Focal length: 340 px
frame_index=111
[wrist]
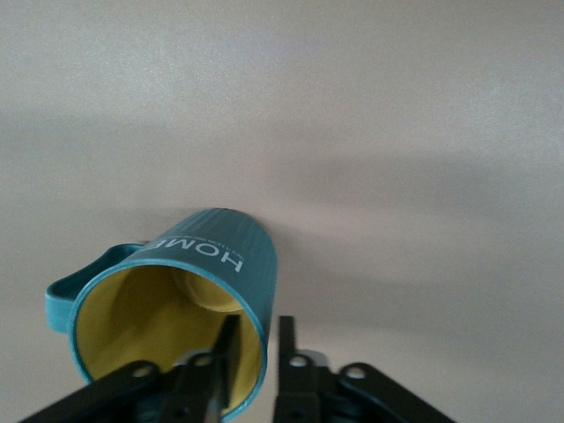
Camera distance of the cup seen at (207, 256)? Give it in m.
0.140
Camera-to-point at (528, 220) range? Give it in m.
0.210
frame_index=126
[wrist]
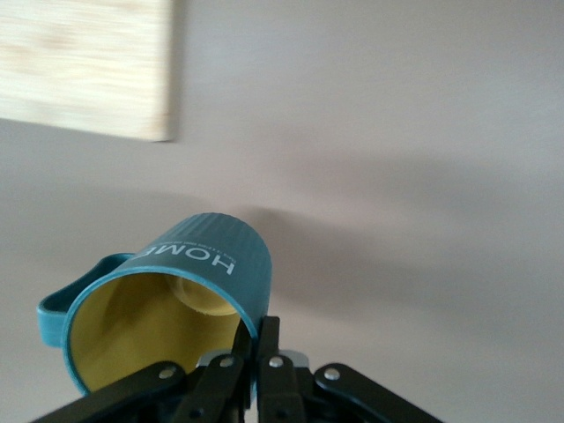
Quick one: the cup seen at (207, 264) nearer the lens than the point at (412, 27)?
Yes.
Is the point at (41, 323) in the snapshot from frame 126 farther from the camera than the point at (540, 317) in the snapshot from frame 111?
No.
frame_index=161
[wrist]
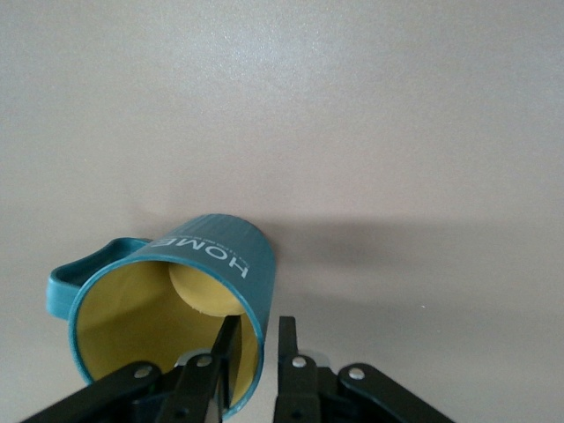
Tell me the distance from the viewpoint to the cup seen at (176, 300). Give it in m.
0.216
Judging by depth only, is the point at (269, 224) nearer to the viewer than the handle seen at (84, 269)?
No.
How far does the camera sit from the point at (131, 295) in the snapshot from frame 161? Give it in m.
0.180
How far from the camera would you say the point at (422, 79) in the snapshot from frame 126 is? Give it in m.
0.241
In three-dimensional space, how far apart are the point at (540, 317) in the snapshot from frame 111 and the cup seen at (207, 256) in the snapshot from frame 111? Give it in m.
0.226
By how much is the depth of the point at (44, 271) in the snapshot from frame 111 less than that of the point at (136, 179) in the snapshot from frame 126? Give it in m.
0.041
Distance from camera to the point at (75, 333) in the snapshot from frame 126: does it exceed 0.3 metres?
No.
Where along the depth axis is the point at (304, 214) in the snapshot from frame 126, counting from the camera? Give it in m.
0.278
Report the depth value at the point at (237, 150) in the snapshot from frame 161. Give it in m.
0.216
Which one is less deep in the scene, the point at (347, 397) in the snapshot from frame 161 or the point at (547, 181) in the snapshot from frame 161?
point at (347, 397) in the snapshot from frame 161
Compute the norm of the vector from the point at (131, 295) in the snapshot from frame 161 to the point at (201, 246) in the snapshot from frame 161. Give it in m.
0.062
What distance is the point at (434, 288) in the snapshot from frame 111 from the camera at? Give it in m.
0.226
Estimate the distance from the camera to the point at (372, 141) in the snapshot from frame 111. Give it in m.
0.204
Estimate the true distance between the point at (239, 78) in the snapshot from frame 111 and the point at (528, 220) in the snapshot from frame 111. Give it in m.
0.197
